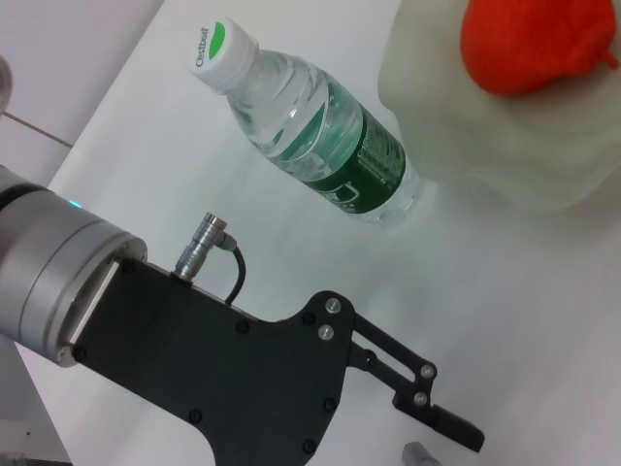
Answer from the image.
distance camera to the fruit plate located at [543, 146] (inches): 13.9
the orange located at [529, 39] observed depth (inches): 12.9
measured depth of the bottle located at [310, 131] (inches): 12.5
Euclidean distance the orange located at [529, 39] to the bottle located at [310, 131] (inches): 5.2
